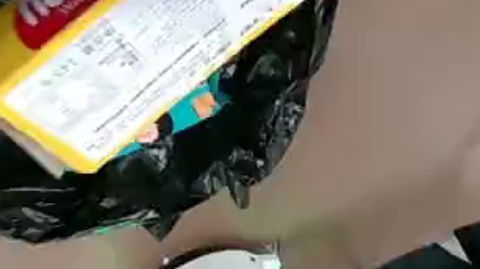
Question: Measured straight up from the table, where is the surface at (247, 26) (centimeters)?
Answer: 8.2 cm

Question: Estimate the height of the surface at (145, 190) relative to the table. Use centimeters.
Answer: 6.2 cm

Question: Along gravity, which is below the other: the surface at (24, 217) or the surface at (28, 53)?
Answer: the surface at (24, 217)

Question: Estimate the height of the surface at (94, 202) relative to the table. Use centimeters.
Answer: 5.3 cm

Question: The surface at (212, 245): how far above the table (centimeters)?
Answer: 0.0 cm

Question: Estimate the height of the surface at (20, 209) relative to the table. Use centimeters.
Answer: 4.7 cm

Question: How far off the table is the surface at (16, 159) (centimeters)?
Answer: 2.3 cm

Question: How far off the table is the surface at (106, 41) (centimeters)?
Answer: 9.5 cm

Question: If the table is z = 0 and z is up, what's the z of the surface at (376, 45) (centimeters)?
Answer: 0.0 cm

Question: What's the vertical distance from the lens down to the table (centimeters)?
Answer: 30.8 cm

